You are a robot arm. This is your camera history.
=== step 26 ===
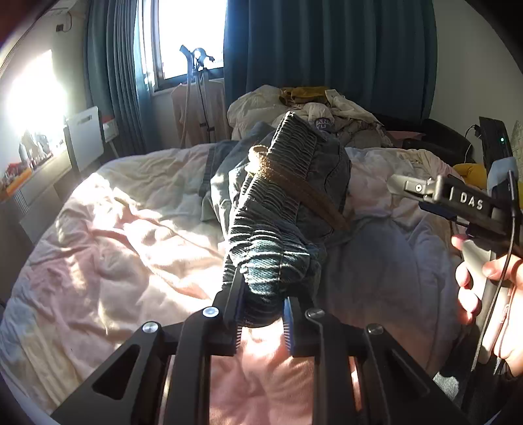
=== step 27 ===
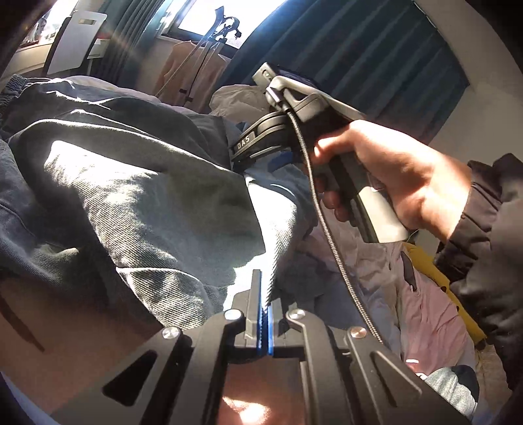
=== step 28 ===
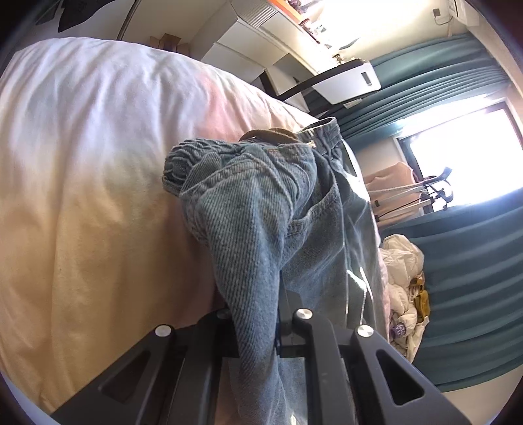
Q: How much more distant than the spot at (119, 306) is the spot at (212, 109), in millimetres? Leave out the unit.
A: 98
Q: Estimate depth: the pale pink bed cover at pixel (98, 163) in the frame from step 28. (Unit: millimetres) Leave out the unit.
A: 104
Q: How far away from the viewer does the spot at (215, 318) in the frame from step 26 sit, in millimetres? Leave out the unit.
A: 73
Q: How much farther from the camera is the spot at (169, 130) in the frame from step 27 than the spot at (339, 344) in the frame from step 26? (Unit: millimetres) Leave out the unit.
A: 206
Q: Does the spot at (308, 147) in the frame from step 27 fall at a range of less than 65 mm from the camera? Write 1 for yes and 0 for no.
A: 0
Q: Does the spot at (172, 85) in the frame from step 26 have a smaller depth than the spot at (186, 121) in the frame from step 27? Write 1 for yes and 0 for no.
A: 0
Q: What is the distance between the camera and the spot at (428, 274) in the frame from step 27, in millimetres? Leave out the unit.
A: 801
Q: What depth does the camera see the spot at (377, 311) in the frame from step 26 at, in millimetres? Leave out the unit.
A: 219
